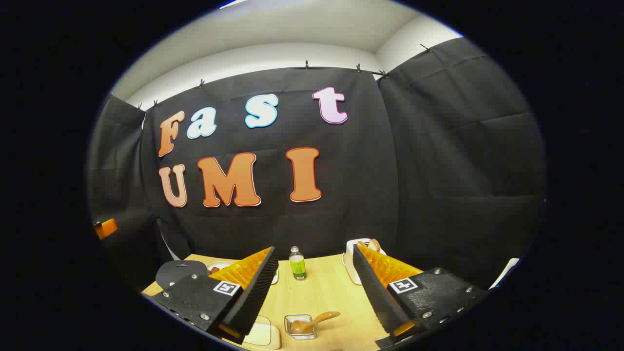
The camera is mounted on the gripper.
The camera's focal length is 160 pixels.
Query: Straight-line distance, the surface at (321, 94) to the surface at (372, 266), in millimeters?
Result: approx. 953 mm
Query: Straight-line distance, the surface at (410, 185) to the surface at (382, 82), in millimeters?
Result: approx. 853 mm
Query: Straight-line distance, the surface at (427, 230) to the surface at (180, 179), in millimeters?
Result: approx. 1485 mm
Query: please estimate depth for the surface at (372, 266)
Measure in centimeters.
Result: approx. 10.0 cm
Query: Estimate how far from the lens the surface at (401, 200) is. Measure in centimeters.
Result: approx. 82.0 cm
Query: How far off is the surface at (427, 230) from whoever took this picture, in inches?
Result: approx. 24.2 in
